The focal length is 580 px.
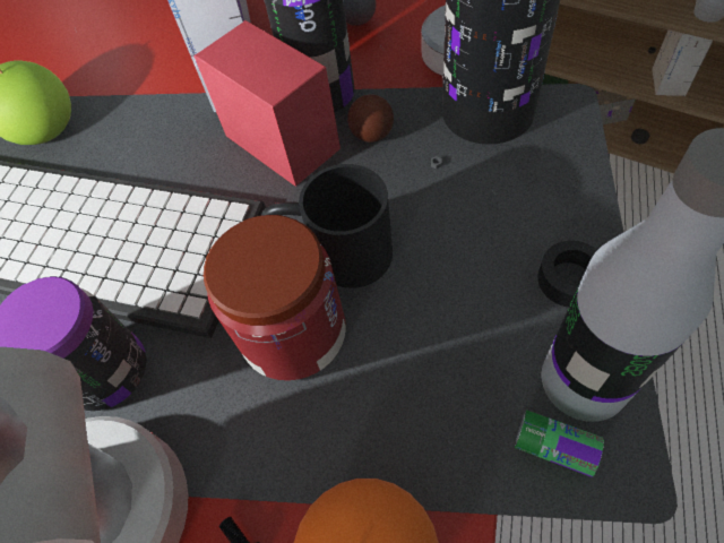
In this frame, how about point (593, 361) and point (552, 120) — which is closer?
point (593, 361)

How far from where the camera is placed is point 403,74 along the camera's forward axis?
596 mm

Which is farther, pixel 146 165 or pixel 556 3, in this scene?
pixel 146 165

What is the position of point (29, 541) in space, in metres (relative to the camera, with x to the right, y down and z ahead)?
(-0.141, 0.114, 0.244)

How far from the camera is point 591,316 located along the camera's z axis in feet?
0.98

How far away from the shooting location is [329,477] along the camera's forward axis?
15.40 inches

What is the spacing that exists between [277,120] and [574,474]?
337mm

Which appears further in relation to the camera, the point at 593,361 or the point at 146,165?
the point at 146,165

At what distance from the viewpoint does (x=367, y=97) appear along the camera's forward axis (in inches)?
20.42

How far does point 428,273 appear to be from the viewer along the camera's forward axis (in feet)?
1.53

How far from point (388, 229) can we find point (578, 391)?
6.90 inches

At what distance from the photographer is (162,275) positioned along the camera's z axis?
18.49 inches

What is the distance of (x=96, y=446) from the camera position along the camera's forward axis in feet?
1.25

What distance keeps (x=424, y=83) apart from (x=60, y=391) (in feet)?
1.45

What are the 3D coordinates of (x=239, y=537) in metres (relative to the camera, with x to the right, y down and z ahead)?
(-0.078, 0.170, 0.367)

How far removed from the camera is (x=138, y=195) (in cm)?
51.7

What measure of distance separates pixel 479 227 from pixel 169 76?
383 millimetres
